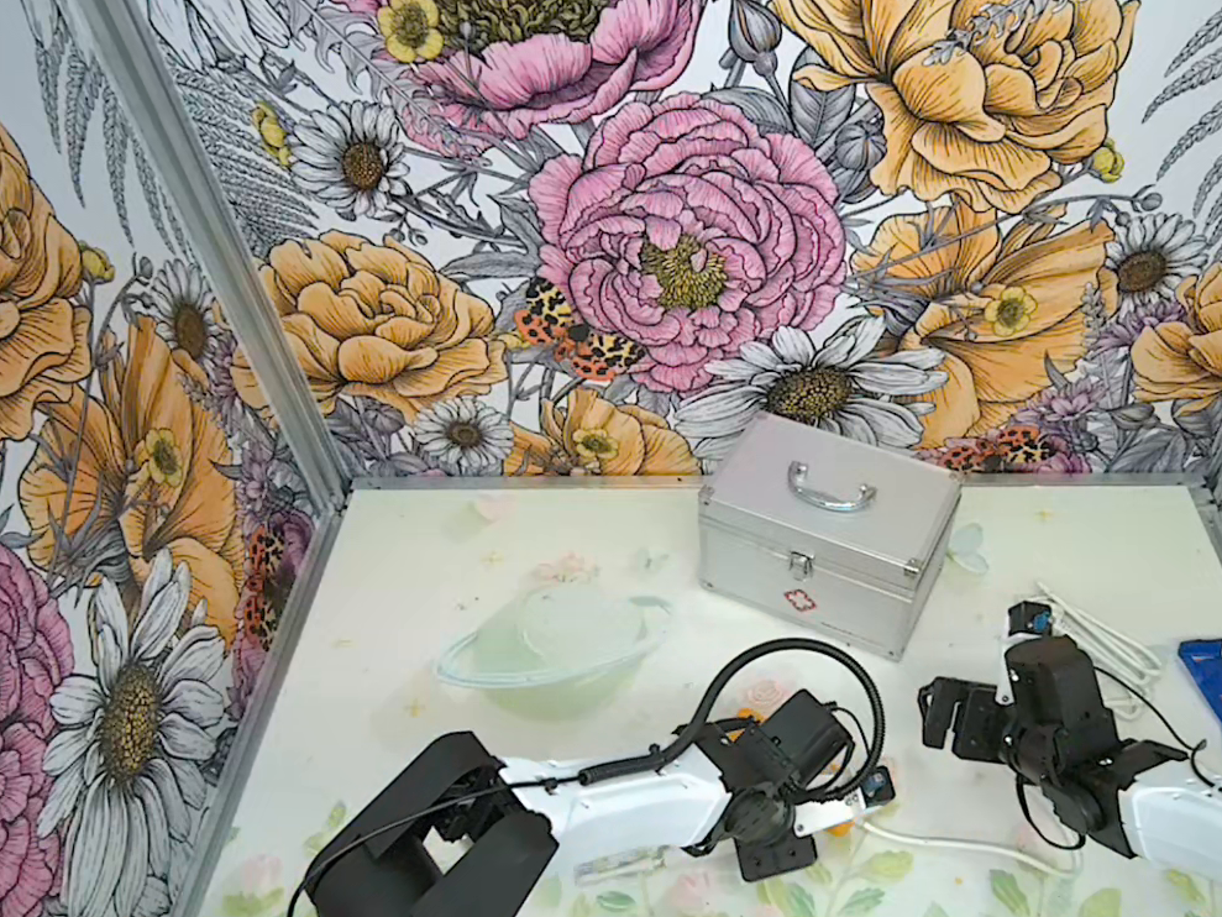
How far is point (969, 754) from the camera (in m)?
0.837
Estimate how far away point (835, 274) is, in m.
1.044
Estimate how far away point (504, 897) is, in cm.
47.8
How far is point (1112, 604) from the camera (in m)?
1.113
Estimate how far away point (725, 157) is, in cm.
94.4
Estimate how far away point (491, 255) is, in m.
1.018
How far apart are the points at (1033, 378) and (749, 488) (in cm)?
40.4
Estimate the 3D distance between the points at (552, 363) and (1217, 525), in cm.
87.2
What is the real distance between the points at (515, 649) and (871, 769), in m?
0.472
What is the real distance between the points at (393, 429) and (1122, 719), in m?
0.949
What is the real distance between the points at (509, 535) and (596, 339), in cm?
27.8
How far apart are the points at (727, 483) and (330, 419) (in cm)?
55.1
